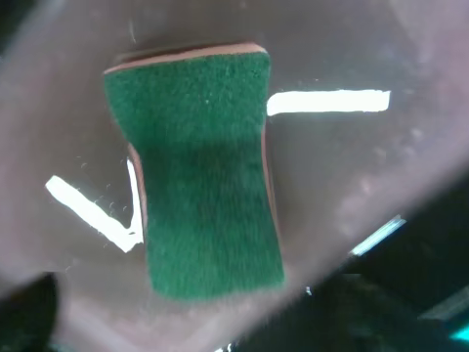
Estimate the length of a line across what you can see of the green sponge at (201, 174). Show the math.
Actual span ≈ 8.5 cm
Opposite edges: (185, 60), (219, 294)
Span in the image = √((219 - 185)² + (294 - 60)²) = 236 px
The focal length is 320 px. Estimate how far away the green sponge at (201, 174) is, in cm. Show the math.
Distance from the camera = focal length · actual span / span in the image = 320 · 8.5 / 236 = 11.5 cm
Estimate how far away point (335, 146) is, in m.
0.13
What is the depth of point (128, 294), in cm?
16.4
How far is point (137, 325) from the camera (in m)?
0.17
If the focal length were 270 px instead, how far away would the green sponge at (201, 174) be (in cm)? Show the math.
Distance from the camera = focal length · actual span / span in the image = 270 · 8.5 / 236 = 9.7 cm
